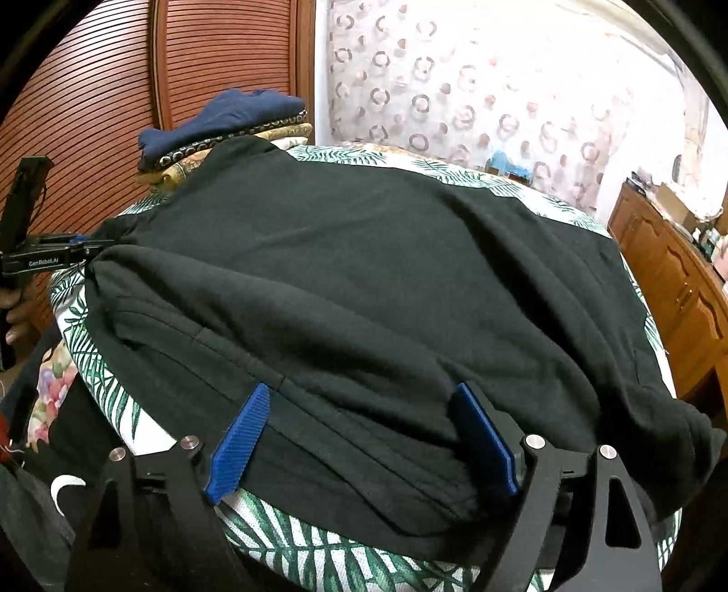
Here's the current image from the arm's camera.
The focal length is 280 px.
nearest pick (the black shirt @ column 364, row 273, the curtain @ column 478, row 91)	black shirt
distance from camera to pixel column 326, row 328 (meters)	0.119
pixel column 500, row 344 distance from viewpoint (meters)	0.127
